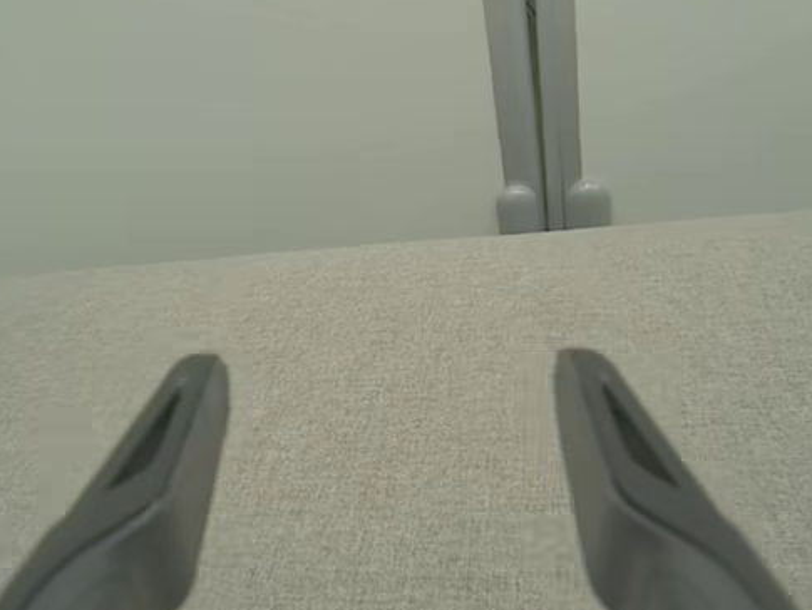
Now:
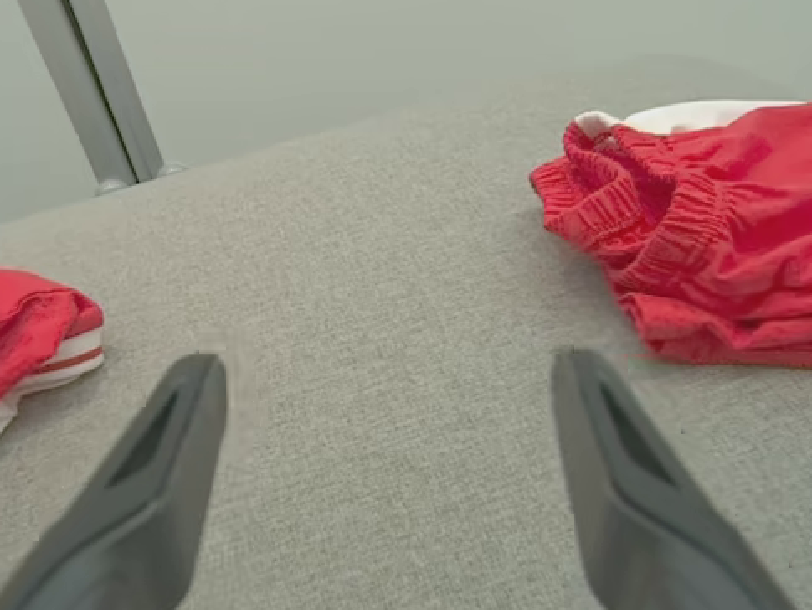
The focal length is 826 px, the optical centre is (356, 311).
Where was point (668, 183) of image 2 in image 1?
out of view
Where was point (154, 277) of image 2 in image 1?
[692, 406]
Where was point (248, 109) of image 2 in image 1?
[701, 136]
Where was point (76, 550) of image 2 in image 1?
on the gripper
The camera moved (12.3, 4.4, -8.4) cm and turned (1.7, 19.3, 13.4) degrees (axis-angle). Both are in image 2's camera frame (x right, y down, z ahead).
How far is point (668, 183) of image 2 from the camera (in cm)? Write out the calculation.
Same point in image 1: out of view, so can't triangulate
Depth by eye ≈ 29.8 cm
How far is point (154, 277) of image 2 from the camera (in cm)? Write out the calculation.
Same point in image 1: (692, 406)
Lens distortion: small
With the camera's turn undone = (692, 406) rotated by (-1.7, -19.3, -13.4) degrees = (414, 379)
Shift in x = 414 − 154 = 260 px
Pixels from centre = 414 − 356 = 58 px
Depth = (focal length × move right − pixels from centre × move ahead) / shift = (826 × 12.3 − 58 × (-8.4)) / 260 = (10159.8 − (-487.2)) / 260 = 10647 / 260 = 41.0 cm
